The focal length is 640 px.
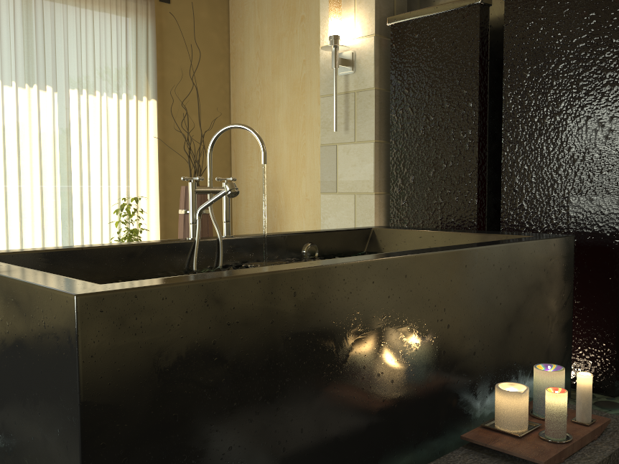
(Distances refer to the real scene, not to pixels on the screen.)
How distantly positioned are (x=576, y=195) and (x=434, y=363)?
1.38m

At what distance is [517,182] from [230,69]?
2.94m

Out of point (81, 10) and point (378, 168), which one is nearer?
point (378, 168)

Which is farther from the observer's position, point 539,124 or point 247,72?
point 247,72

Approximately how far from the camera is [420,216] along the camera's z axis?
357 centimetres

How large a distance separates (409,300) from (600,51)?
1.69 metres

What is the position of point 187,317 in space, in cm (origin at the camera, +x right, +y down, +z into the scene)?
(-26, 18, 136)

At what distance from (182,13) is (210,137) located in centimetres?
97

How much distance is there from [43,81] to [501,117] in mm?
2913

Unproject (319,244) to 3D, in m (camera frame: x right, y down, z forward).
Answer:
(0.05, 0.06, 2.98)

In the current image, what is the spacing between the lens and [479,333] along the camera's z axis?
2162mm

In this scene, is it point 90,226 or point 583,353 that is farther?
point 90,226

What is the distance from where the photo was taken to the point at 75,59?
4.38 m

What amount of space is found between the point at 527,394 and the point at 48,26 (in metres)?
3.83

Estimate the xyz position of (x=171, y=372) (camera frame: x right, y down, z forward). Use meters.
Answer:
(-0.29, 0.29, 1.34)

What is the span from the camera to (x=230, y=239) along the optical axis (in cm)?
263

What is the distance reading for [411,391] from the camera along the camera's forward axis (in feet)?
6.27

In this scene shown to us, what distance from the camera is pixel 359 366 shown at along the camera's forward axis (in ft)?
5.72

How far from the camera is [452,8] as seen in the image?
3.34m

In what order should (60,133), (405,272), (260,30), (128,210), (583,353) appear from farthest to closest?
(260,30) → (60,133) → (128,210) → (583,353) → (405,272)

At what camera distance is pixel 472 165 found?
3.31m

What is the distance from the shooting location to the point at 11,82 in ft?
13.4

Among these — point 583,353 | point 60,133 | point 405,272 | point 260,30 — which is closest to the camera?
point 405,272
